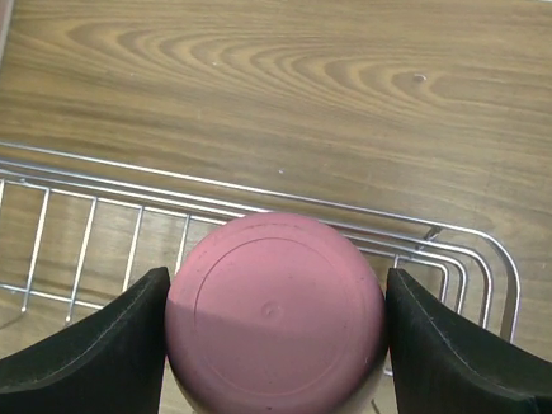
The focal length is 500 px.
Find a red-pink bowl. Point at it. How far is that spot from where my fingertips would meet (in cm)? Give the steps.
Where the fingertips would meet: pixel (281, 282), depth ~ 14.9 cm
Red-pink bowl: pixel (277, 320), depth ~ 12.0 cm
Forward = object depth - fingertip depth = 12.0 - 14.9 = -2.9 cm
Right of the fingertips ~ 0.0 cm
Down from the fingertips ~ 0.5 cm
Distance = sqrt(forward**2 + right**2 + down**2) = sqrt((-2.9)**2 + 0.0**2 + 0.5**2) = 2.9 cm
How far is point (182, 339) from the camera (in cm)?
12.0
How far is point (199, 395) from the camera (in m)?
0.118
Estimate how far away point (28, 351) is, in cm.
8.8
